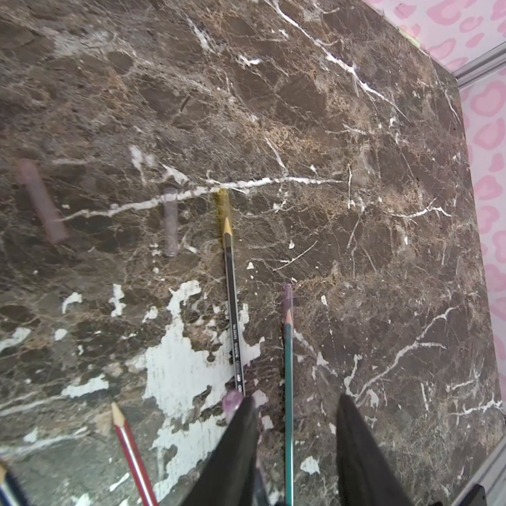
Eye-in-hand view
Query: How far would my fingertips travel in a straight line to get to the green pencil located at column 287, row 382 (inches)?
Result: 7.2 inches.
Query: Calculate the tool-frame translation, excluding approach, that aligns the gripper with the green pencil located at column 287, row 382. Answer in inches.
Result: 0.3 inches left, then 5.4 inches down.
